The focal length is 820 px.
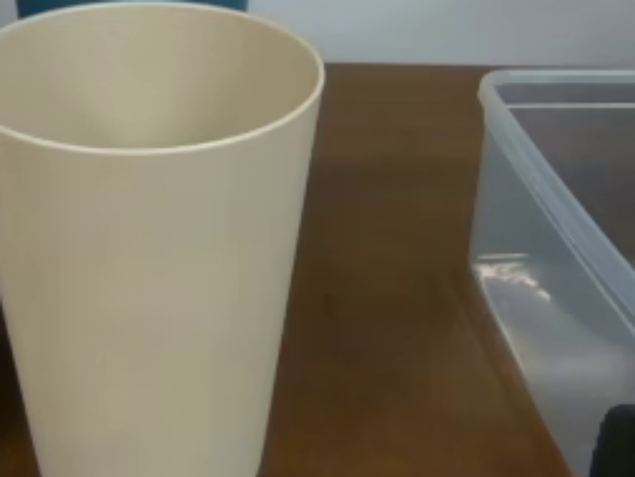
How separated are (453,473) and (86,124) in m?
0.187

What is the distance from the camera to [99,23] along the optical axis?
22.7 cm

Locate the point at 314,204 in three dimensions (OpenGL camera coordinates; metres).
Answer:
(-0.003, 0.020, -0.464)

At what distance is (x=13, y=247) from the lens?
18.4 cm

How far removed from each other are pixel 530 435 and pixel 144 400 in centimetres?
18.6

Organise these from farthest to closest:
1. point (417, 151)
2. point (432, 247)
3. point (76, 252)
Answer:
point (417, 151) → point (432, 247) → point (76, 252)

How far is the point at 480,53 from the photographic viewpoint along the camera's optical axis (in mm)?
648

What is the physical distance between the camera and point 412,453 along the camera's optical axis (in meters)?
0.325

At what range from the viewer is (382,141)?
1.748 feet

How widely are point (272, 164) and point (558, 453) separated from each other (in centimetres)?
20.8

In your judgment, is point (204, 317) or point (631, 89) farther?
point (631, 89)

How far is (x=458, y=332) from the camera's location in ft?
1.266

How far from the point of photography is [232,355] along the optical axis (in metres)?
0.210

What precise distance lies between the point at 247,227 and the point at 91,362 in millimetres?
54

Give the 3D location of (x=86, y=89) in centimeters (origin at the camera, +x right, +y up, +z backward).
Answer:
(-6.9, 4.4, -23.4)

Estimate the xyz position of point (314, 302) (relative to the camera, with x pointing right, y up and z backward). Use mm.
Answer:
(-2, -30, -393)

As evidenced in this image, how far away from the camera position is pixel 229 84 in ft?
0.775

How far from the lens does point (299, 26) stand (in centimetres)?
61.7

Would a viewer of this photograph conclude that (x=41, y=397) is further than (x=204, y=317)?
Yes

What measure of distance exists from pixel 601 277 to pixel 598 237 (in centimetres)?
1.6

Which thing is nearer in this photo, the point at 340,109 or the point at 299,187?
the point at 299,187

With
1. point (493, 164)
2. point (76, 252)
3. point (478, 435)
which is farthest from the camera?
point (493, 164)

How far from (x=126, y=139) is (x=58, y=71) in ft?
0.111
